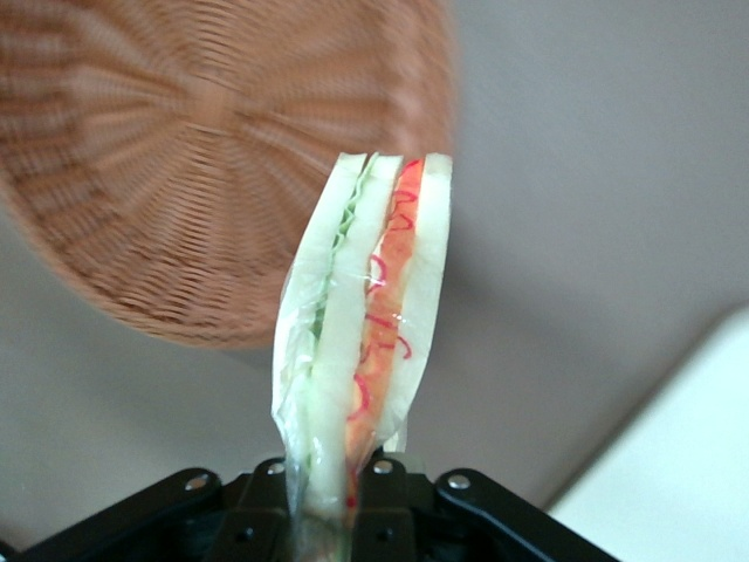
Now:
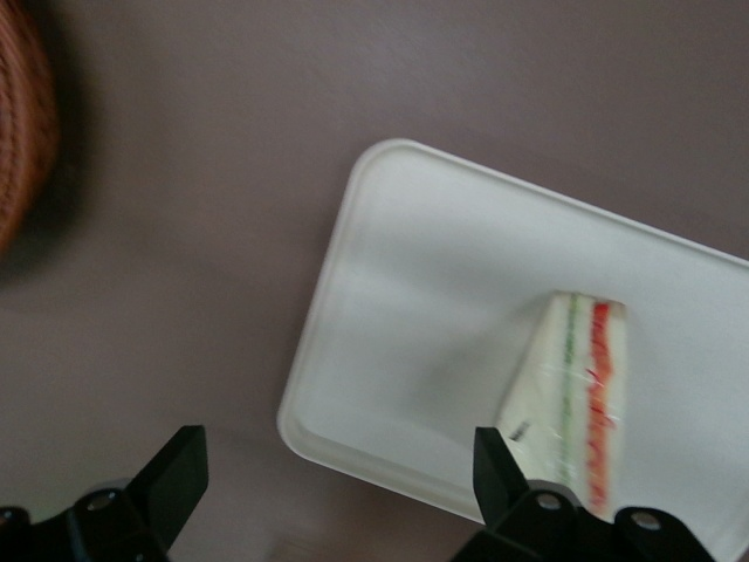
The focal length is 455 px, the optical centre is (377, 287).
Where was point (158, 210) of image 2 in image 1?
[467, 311]
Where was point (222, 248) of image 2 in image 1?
[523, 368]
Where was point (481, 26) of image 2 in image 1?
out of view
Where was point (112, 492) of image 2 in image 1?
on the gripper
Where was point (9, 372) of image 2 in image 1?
[211, 422]
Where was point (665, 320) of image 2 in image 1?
out of view
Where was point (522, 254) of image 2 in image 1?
out of view
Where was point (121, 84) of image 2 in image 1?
[484, 176]
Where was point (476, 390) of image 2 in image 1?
out of view
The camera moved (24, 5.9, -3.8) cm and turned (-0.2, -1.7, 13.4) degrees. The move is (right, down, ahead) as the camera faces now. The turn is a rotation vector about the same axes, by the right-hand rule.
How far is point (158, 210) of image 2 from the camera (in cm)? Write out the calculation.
Match in image 1: (467, 311)
Lens distortion: small
Corrected for the turn = (467, 311) rotated by (0.2, 1.7, -13.4) degrees = (484, 286)
Disparity in x = 484 − 158 = 326 px
Pixels from centre = 484 − 377 = 107 px
Depth = (focal length × move right − pixels from centre × move ahead) / disparity = (455 × 24 − 107 × (-3.8)) / 326 = (10920 − (-406.6)) / 326 = 11326.6 / 326 = 34.7 cm
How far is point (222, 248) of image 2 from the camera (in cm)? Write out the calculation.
Match in image 1: (523, 368)
Lens distortion: small
Corrected for the turn = (523, 368) rotated by (0.2, 1.7, -13.4) degrees = (553, 329)
Disparity in x = 553 − 222 = 331 px
Pixels from centre = 553 − 377 = 176 px
Depth = (focal length × move right − pixels from centre × move ahead) / disparity = (455 × 24 − 176 × (-3.8)) / 331 = (10920 − (-668.8)) / 331 = 11588.8 / 331 = 35.0 cm
